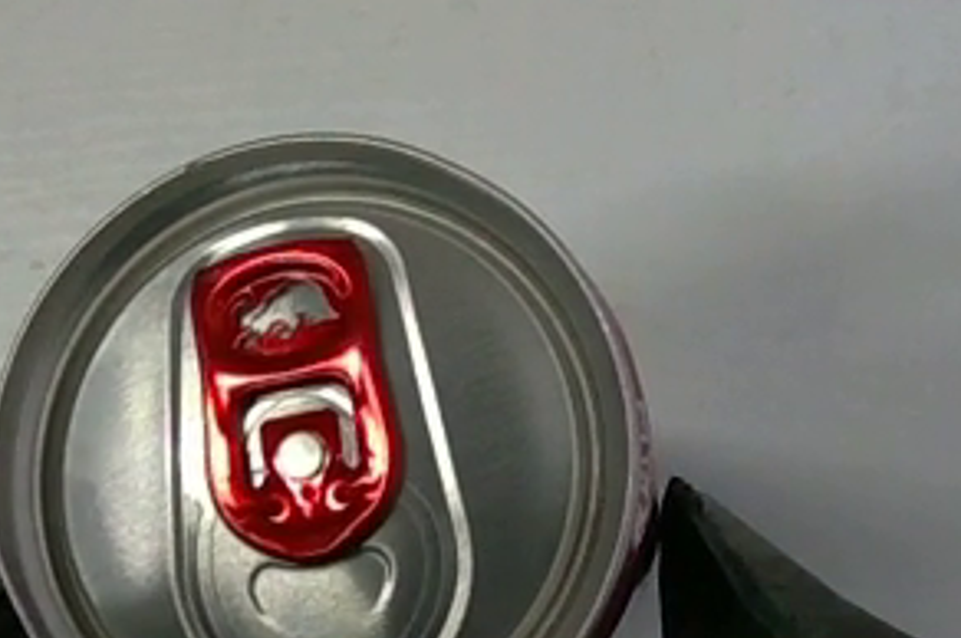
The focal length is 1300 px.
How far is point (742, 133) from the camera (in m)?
0.23
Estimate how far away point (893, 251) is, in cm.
22.4
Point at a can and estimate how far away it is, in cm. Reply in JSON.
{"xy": [324, 485], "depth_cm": 9.6}
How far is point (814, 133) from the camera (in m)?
0.23
